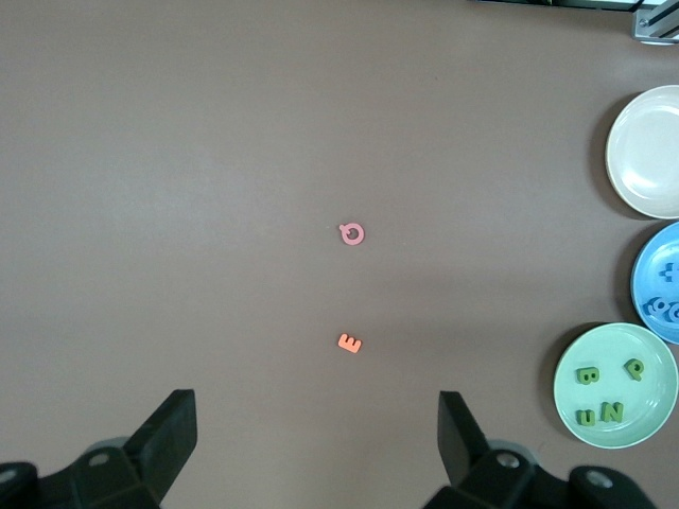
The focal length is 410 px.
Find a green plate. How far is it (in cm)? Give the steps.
Pixel: (651, 408)
Opposite edges: (615, 322), (615, 449)
Apparent size = 449 - 322 = 127 px
Actual size ≈ 19.9 cm
Depth = focal length × actual size / apparent size = 410 × 19.9 / 127 = 64.2 cm
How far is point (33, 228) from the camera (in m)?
0.603
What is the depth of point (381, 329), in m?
0.635
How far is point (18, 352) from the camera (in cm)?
61.2
